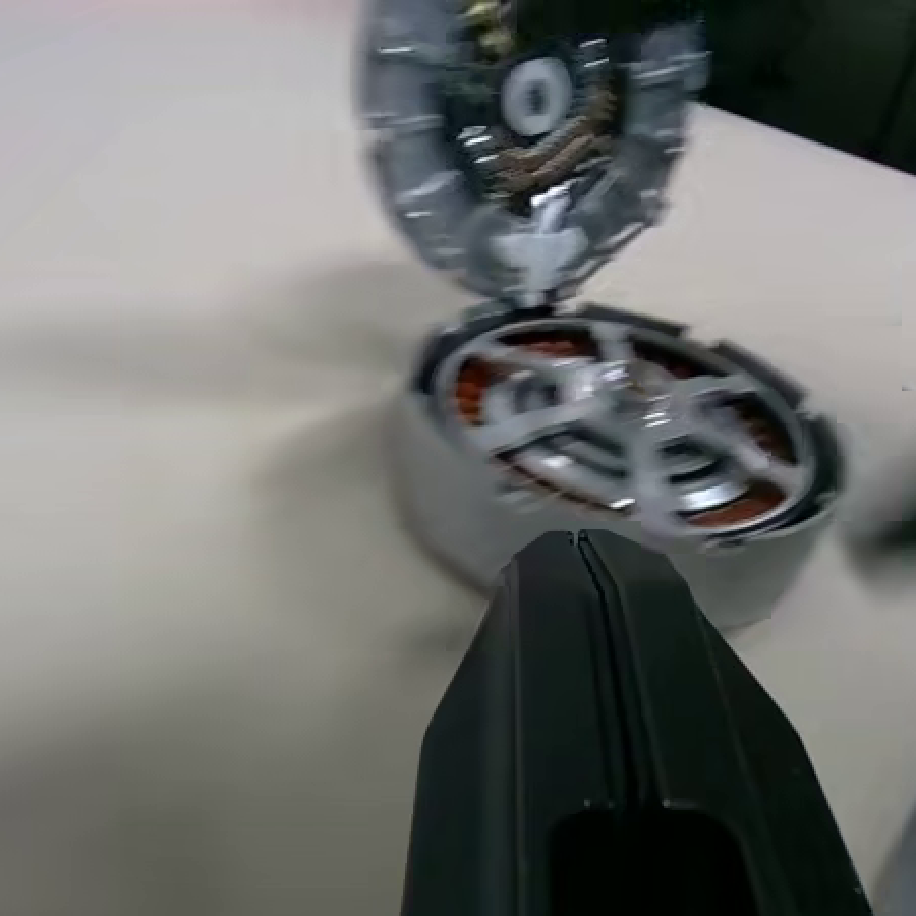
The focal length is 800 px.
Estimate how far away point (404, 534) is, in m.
0.16
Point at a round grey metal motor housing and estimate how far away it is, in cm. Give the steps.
Position in the image: (589, 418)
Endpoints: (396, 423), (838, 497)
Span in pixels = sqrt((838 - 396)^2 + (497 - 423)^2) = 448 px
Physical span ≈ 8.9 cm
Depth = focal length * physical span / span in pixels = 800 * 8.9 / 448 = 15.9 cm
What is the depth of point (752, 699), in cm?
6.8
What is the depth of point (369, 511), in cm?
16.2
